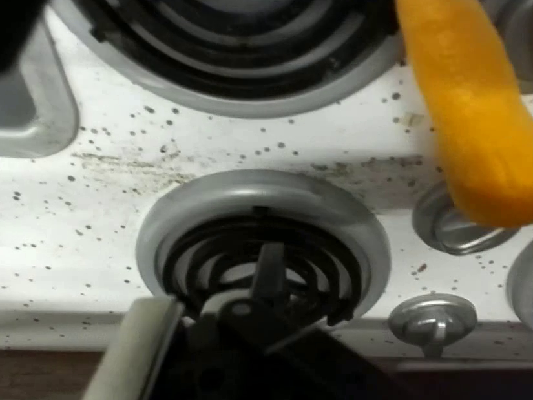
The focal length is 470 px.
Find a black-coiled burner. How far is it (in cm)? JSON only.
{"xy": [216, 251], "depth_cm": 22.3}
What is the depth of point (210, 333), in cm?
10.9
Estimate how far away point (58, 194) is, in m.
0.222
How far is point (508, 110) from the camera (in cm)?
13.6
